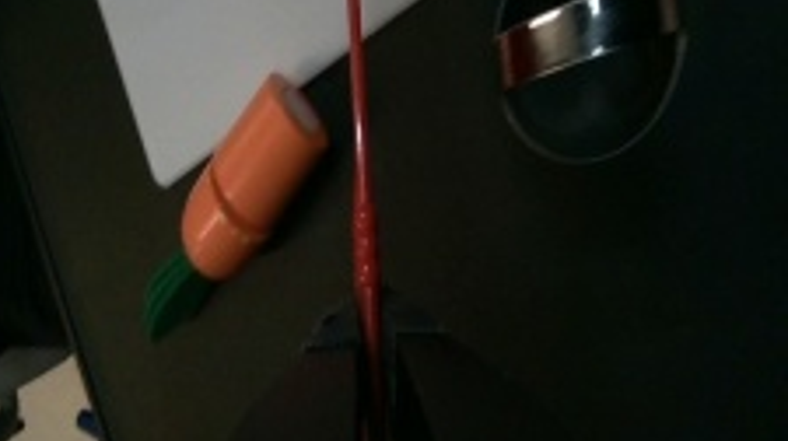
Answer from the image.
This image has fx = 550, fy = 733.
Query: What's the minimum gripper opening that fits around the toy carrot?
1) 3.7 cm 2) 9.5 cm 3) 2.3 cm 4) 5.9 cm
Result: 1
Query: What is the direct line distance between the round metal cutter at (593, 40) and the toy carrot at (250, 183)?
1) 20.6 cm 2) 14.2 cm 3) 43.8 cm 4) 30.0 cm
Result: 2
